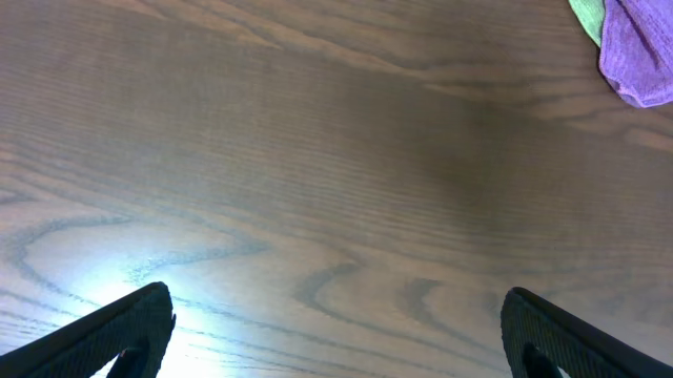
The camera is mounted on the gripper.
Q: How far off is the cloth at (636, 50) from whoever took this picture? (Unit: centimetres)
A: 35.0 cm.
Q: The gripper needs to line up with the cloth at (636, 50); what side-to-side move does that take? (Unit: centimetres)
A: 31.1 cm to the right.
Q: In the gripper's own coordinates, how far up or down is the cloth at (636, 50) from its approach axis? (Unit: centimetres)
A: 5.5 cm up.
